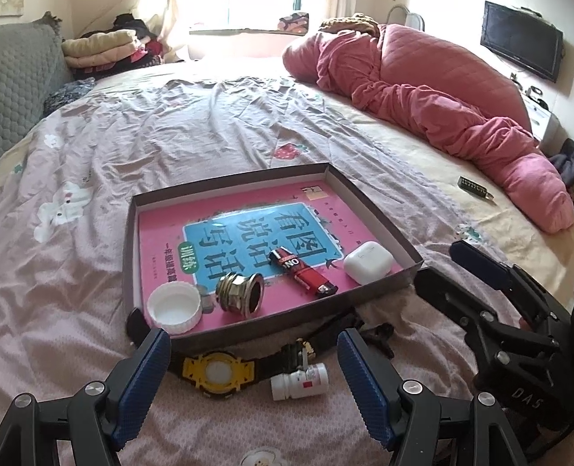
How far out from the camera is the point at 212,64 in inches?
49.96

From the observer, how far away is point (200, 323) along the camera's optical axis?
233 mm

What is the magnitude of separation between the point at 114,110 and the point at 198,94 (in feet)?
0.870

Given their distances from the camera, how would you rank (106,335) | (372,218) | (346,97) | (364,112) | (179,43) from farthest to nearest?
(179,43)
(346,97)
(364,112)
(372,218)
(106,335)

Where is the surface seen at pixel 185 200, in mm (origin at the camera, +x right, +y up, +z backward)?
(-142, 48, -366)

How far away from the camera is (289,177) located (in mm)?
418

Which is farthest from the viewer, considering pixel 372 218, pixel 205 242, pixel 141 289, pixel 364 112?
pixel 364 112

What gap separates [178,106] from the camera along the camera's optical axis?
669 mm

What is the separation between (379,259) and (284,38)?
119.27 inches

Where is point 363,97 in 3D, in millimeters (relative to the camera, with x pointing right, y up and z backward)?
(258, 448, -804)

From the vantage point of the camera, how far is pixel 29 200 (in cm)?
33.0

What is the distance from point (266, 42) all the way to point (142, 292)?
9.886ft

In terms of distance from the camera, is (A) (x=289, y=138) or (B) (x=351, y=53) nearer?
(A) (x=289, y=138)

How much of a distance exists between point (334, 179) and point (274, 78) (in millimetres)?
754

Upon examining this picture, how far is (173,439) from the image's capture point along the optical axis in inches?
6.03

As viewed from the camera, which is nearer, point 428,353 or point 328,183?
point 428,353

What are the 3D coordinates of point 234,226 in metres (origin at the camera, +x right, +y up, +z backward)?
(-0.065, 0.009, -0.339)

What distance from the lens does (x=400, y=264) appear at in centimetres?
31.1

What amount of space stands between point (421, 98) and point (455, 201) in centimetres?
41.7

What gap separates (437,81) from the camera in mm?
738

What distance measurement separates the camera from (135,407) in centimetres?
6.4

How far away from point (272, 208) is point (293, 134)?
26.4cm

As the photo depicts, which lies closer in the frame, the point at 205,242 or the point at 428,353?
the point at 428,353
